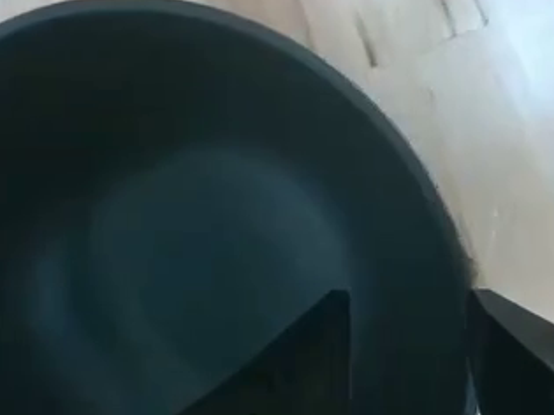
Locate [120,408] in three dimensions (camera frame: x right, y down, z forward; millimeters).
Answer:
(-52, 68, 201)

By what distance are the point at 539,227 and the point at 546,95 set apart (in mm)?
41

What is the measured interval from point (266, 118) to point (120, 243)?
0.07 metres

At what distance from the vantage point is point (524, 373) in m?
0.08

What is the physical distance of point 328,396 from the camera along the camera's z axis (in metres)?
0.08

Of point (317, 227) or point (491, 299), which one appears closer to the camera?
point (491, 299)

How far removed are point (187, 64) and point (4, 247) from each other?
8.3 centimetres

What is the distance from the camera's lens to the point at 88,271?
0.20 meters

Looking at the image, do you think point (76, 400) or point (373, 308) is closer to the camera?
point (373, 308)

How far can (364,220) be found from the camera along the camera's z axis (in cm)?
17.4

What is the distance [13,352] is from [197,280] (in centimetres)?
6.1

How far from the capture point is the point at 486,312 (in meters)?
0.09

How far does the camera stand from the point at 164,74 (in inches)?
6.78

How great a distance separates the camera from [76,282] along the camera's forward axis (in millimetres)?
202

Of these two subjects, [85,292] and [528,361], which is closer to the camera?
[528,361]

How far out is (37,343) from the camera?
19.8cm

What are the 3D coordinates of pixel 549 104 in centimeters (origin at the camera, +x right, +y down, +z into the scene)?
(8.4, -3.2, 16.8)
